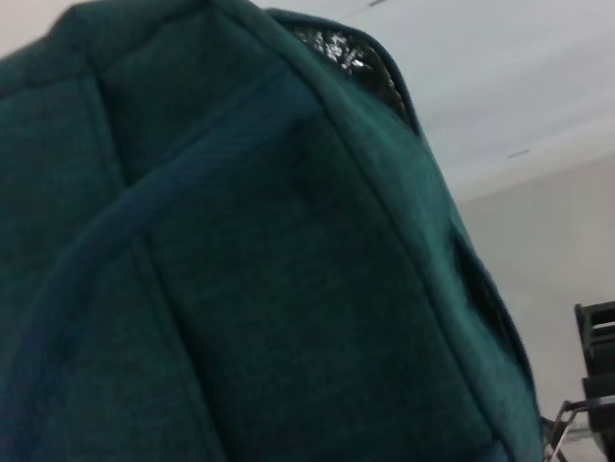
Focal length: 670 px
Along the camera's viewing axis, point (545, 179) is 165 cm out.
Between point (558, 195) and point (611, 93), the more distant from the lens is point (558, 195).
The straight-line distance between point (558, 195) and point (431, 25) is 109 cm.
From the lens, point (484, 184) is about 156 cm away.
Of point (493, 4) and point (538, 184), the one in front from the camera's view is point (493, 4).
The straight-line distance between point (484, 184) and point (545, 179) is 20 cm.
